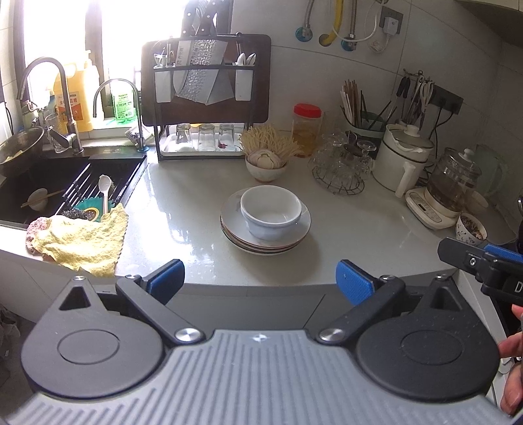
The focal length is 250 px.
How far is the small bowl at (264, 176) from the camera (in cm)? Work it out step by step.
Real span ≈ 9.1 cm
Edges: (247, 169), (282, 174)
Apparent span = √((282 − 247)² + (174 − 169)²) = 35 px
Depth = focal length × real span / apparent span = 250 × 9.1 / 35 = 65.0 cm
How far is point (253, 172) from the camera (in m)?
0.638
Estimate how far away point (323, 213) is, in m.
0.604
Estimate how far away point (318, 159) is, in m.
0.671
